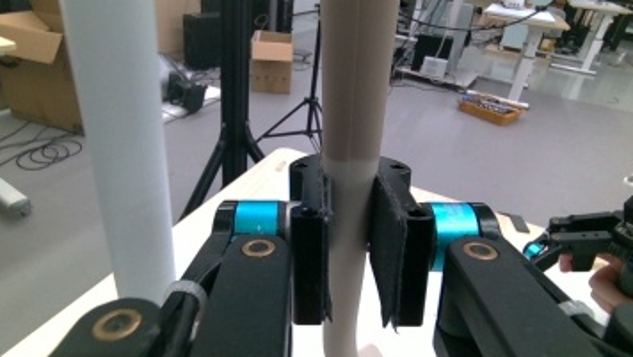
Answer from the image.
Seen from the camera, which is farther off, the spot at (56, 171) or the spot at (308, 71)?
the spot at (308, 71)

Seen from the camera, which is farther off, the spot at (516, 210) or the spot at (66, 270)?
the spot at (516, 210)

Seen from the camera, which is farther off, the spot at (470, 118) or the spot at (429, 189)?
the spot at (470, 118)

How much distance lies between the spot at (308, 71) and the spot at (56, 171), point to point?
2.17 m

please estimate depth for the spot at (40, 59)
1.67 m

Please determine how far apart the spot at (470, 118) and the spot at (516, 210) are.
1.18 m

